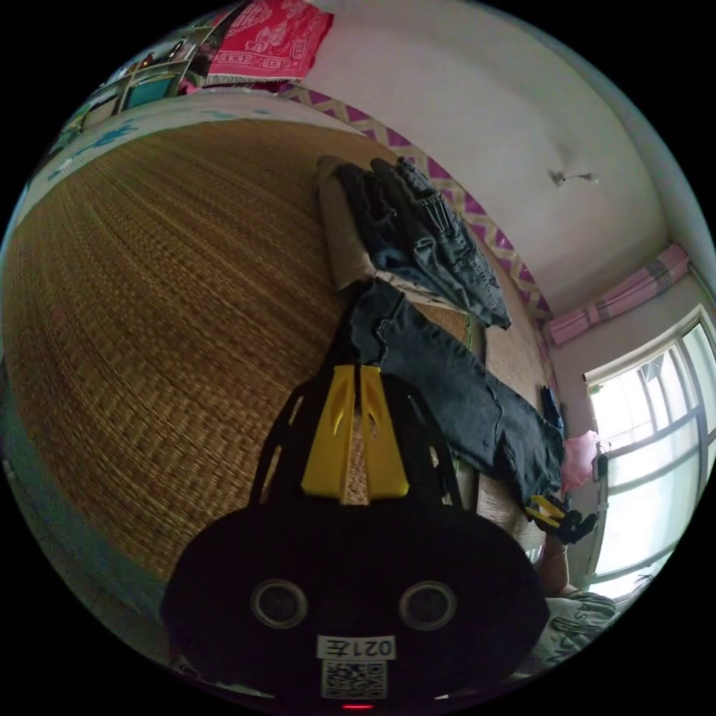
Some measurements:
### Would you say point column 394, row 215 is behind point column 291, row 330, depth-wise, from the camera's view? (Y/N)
Y

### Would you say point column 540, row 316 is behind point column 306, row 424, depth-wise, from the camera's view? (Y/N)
Y

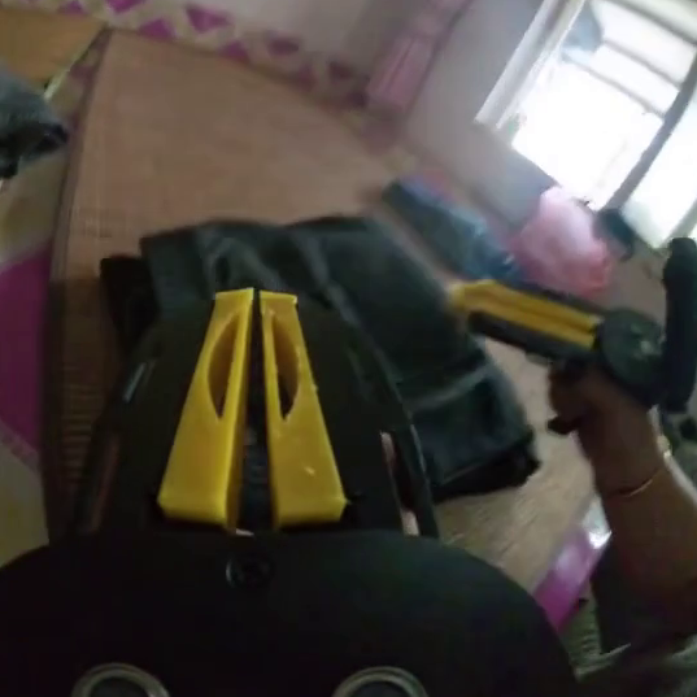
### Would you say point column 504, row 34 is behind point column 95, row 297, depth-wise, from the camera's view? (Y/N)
Y

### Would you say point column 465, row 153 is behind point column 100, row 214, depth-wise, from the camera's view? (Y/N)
Y

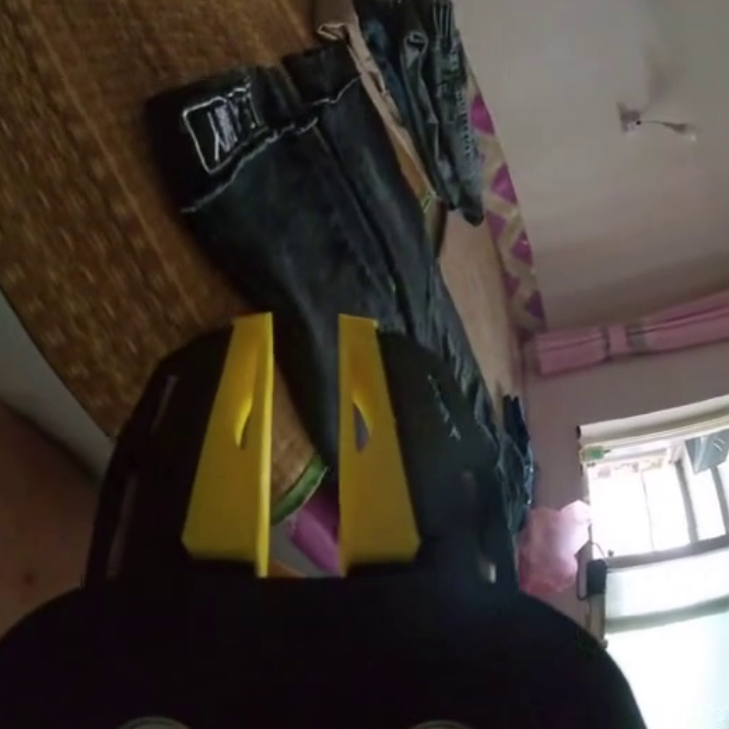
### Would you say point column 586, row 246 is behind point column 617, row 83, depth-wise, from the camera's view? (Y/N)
Y

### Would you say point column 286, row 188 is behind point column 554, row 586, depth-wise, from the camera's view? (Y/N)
N

